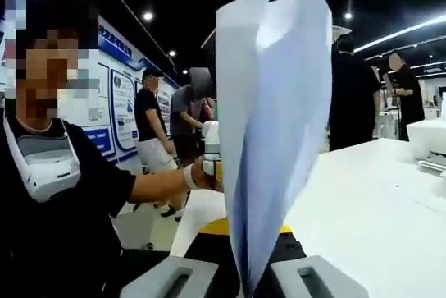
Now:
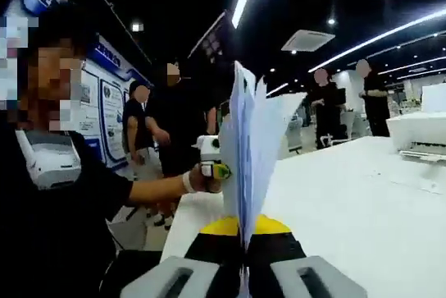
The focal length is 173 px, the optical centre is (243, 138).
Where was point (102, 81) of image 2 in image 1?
[113, 71]
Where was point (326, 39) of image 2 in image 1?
[343, 33]
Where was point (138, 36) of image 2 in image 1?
[149, 26]
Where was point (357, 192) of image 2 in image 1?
[376, 207]
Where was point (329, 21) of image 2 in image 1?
[345, 16]
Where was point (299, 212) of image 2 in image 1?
[314, 228]
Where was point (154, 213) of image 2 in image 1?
[162, 203]
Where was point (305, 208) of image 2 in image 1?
[321, 223]
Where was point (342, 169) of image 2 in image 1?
[360, 176]
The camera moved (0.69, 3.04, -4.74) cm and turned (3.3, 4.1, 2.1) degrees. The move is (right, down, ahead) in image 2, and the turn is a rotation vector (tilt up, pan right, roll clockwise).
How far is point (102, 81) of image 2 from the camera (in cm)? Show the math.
Same point in image 1: (113, 71)
Lens distortion: too large to triangulate
Estimated depth ≈ 162.6 cm
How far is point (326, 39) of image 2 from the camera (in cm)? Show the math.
Same point in image 1: (343, 33)
Lens distortion: too large to triangulate
Estimated depth ≈ 285.4 cm
